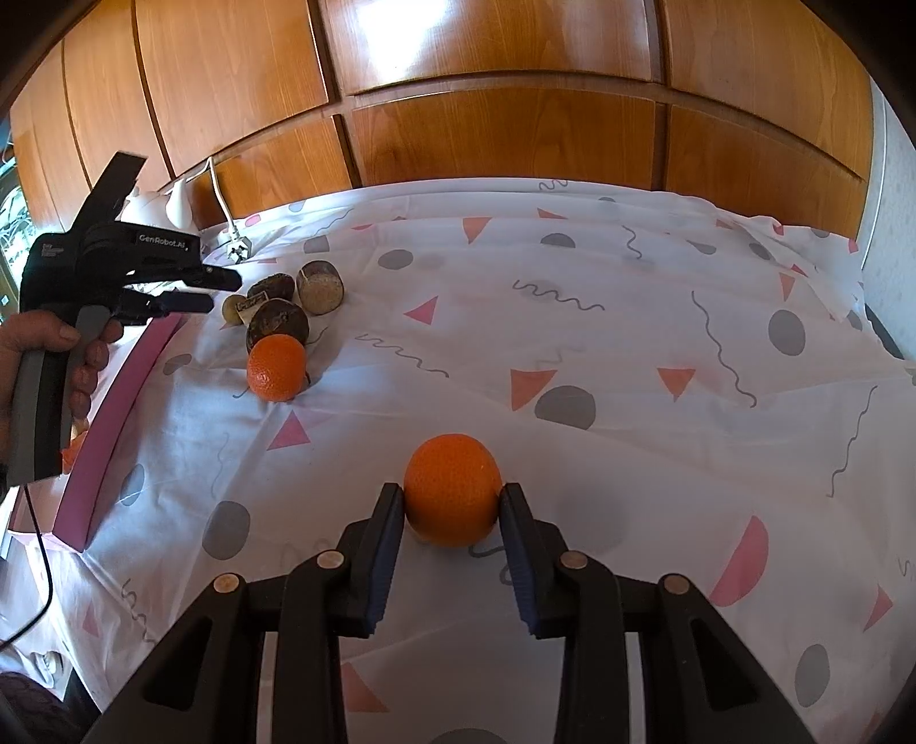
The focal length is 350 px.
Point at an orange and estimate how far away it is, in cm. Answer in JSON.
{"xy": [451, 497], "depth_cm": 10.9}
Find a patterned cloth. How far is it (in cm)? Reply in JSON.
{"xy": [630, 355], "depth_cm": 18.1}
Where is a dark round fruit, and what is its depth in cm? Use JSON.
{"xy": [278, 324], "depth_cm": 21.0}
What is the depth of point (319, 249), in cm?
31.1
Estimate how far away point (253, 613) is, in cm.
6.2
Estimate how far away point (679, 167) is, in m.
0.280
